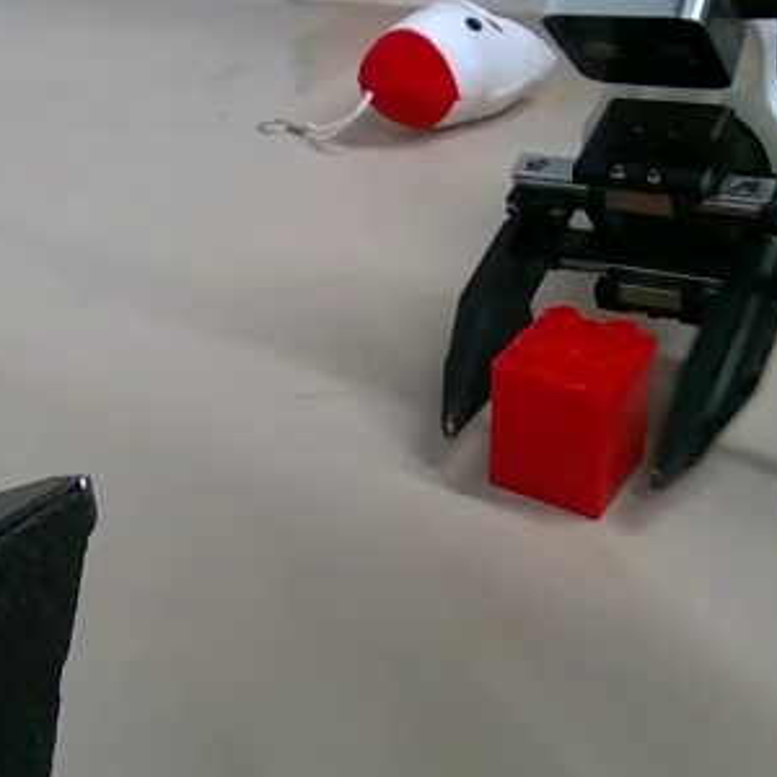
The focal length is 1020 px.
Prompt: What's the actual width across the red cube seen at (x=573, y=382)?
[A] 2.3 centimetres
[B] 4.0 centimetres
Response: B

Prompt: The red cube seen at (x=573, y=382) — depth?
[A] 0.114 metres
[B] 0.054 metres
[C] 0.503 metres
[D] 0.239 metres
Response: D

